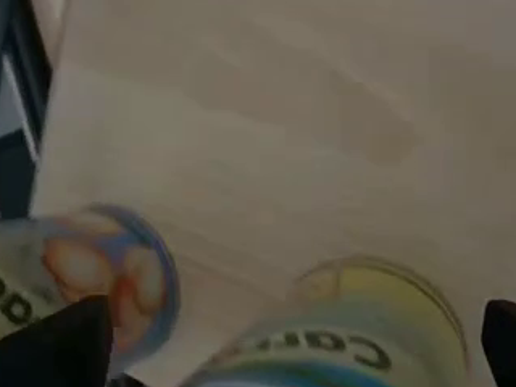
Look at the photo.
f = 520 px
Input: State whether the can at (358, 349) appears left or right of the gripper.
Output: right
